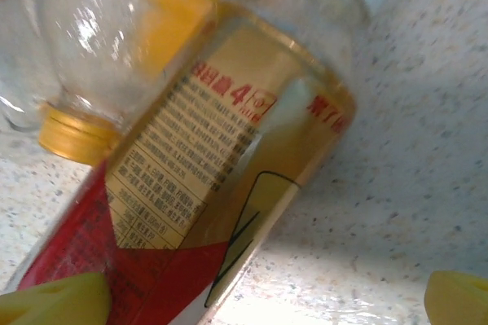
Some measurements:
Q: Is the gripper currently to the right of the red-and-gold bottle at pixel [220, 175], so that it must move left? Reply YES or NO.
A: YES.
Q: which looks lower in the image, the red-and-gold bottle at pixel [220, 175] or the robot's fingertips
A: The robot's fingertips.
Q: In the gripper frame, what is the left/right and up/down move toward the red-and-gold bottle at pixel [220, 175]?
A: Left: 1.3 centimeters; up: 3.1 centimeters.
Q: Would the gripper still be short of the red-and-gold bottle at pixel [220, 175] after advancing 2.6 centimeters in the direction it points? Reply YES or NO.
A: NO.
